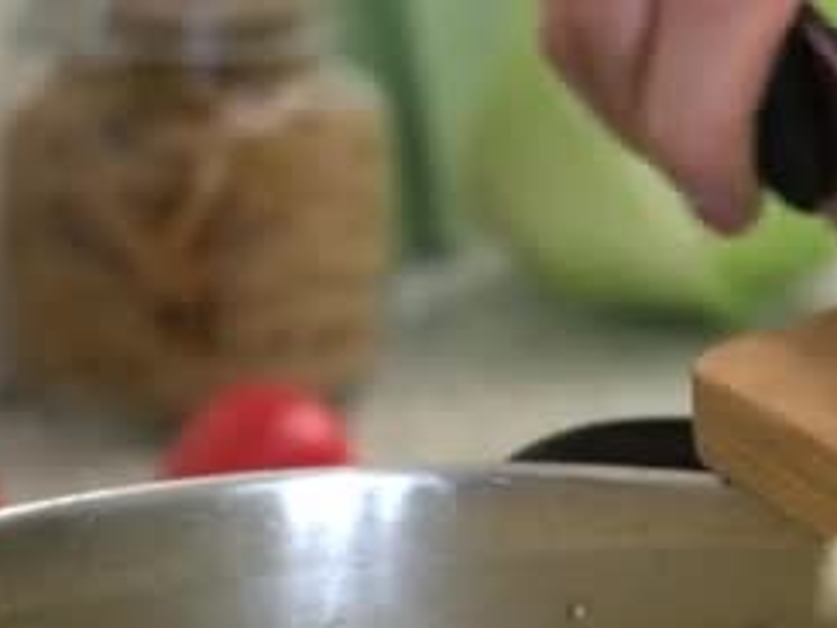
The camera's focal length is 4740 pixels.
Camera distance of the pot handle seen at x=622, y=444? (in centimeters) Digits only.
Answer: 83.7
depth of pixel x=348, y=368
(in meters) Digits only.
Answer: 1.205
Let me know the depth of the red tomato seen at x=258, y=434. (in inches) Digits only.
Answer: 41.4
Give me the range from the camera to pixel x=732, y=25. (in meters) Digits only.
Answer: 0.753
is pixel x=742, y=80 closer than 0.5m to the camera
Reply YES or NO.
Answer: NO
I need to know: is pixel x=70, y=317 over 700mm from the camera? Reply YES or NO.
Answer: YES
